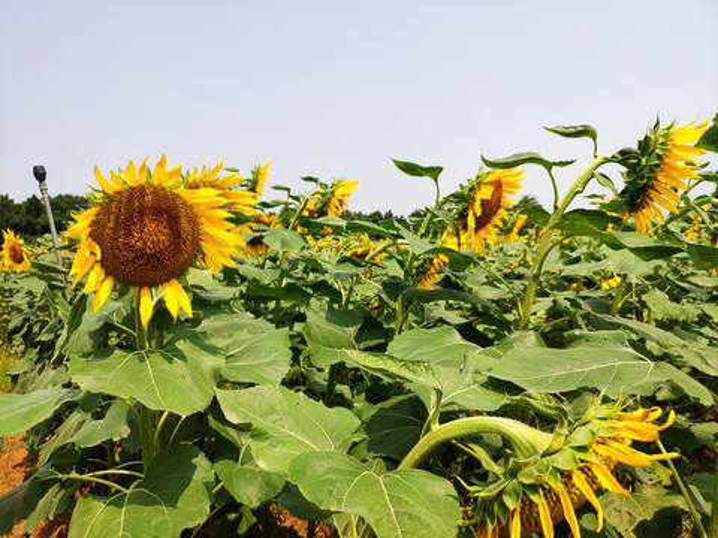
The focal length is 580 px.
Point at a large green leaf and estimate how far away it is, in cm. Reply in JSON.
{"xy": [579, 368], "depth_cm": 82.2}
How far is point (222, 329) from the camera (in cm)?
107.8
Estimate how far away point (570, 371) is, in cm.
81.2
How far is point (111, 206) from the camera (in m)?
0.923
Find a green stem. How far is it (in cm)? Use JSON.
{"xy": [144, 408], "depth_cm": 95.1}
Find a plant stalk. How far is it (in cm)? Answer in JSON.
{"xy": [549, 233], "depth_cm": 106.6}
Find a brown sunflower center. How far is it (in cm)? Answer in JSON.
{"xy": [145, 235], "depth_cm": 92.2}
